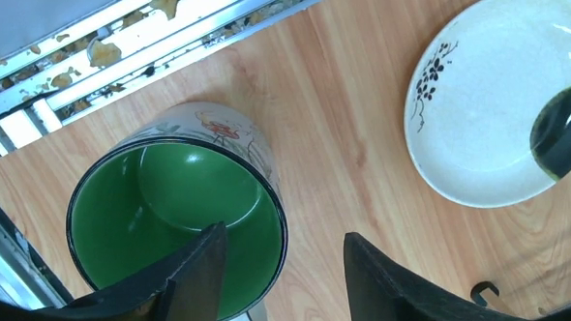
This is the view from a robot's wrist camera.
Moving forward 10 cm along where it's aimed, does the hand stay short of the mug at pixel (163, 205)?
1: Yes
2: No

2

Give the horizontal offset in the image from the fingertips to the mug at pixel (163, 205).
1: 9 cm right
2: 9 cm left

2

